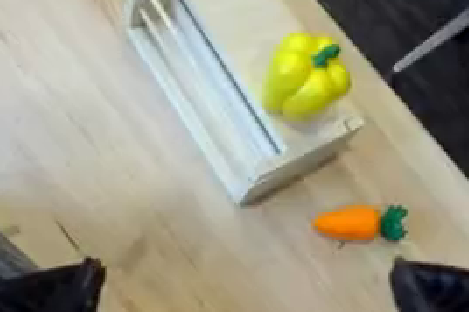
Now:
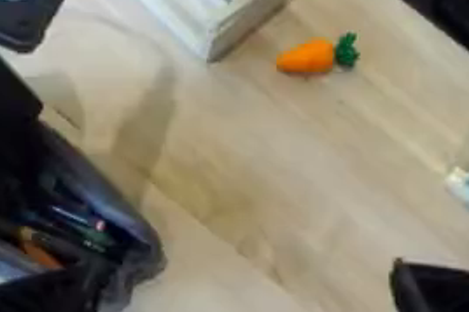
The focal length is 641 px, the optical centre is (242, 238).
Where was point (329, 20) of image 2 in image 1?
[381, 182]
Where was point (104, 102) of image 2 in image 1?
[115, 227]
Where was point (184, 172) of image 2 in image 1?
out of view
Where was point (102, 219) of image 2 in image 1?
out of view
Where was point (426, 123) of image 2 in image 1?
out of view
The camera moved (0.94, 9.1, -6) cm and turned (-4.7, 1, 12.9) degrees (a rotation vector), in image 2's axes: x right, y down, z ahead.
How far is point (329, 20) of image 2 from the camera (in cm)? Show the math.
Same point in image 1: (381, 182)
Lens distortion: small
Corrected for the turn = (381, 182) rotated by (4.7, -1, -12.9) degrees = (349, 100)
Disparity in y = 100 − 20 = 80 px
Pixels from centre = 100 − 238 = -138 px
Depth = (focal length × move down − pixels from centre × move ahead) ÷ disparity = (641 × 9.1 − (-138) × (-6)) ÷ 80 = (5833.1 − 828) ÷ 80 = 5005.1 ÷ 80 = 62.6 cm
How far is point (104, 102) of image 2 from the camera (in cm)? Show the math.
Same point in image 1: (115, 227)
Lens distortion: small
Corrected for the turn = (115, 227) rotated by (4.7, -1, -12.9) degrees = (98, 205)
Disparity in y = 205 − 102 = 103 px
Pixels from centre = 205 − 238 = -33 px
Depth = (focal length × move down − pixels from centre × move ahead) ÷ disparity = (641 × 9.1 − (-33) × (-6)) ÷ 103 = (5833.1 − 198) ÷ 103 = 5635.1 ÷ 103 = 54.7 cm
